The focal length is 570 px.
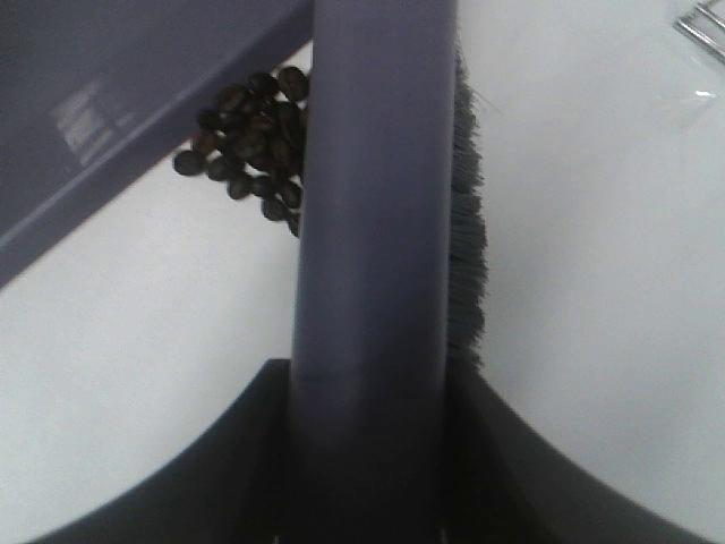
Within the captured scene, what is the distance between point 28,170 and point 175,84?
5.2 centimetres

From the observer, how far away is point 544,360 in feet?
0.63

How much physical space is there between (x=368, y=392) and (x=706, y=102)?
0.17 metres

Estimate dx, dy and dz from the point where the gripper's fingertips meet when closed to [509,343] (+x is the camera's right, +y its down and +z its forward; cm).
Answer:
(4.9, 0.0, 7.1)

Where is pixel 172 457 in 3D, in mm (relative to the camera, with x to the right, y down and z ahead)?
(-60, 65, 182)

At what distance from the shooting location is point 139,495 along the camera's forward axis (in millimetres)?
70

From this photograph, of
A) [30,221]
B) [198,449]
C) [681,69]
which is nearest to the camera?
[198,449]

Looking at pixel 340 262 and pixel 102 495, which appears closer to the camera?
pixel 340 262

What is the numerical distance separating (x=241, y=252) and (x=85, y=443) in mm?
77

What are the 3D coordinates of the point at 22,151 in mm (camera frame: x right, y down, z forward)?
(-105, -31, 176)

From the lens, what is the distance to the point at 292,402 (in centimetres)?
10.1

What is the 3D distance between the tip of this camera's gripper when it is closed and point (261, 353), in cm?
7.2

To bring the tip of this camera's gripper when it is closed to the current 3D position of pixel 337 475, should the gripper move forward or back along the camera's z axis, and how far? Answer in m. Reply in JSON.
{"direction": "back", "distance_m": 0.027}

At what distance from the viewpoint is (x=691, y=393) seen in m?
0.20

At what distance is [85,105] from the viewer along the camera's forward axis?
0.18m

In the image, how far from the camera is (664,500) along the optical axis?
195 millimetres

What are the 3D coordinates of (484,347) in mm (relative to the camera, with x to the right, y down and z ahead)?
(41, 32, 190)

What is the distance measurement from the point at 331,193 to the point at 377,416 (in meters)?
0.04

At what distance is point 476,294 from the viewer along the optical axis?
0.612ft

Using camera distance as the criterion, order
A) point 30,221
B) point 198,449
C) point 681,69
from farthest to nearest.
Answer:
point 681,69 > point 30,221 > point 198,449

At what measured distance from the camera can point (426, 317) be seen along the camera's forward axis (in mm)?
100

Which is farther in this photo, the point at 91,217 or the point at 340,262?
the point at 91,217

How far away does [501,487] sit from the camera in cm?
7.6

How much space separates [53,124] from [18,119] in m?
0.01

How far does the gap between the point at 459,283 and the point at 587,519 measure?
12.1 centimetres

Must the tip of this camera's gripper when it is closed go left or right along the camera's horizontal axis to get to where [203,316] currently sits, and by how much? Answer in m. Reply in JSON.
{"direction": "left", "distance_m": 0.051}

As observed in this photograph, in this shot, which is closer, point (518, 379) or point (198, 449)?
point (198, 449)
